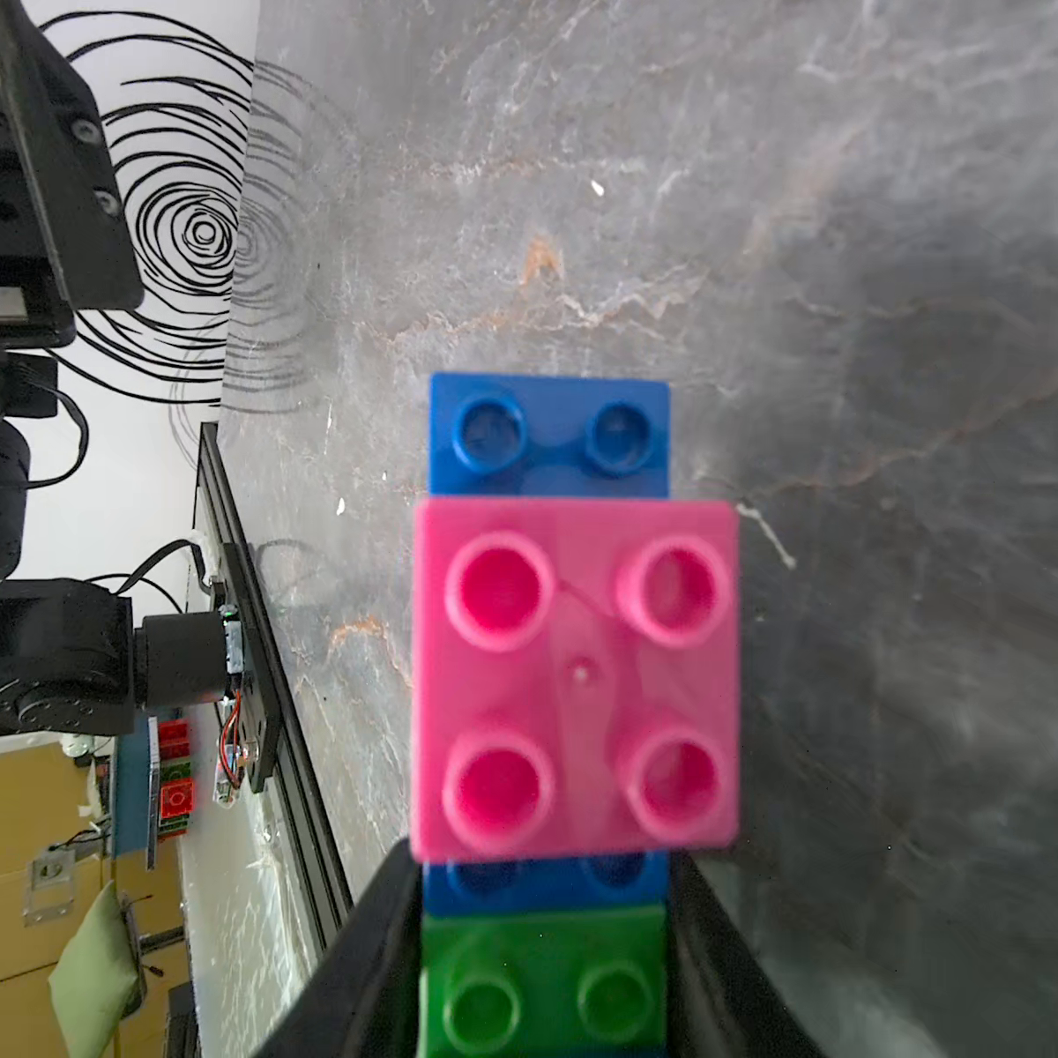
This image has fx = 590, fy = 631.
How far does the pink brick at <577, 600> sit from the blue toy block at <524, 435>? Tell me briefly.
I get 22 mm.

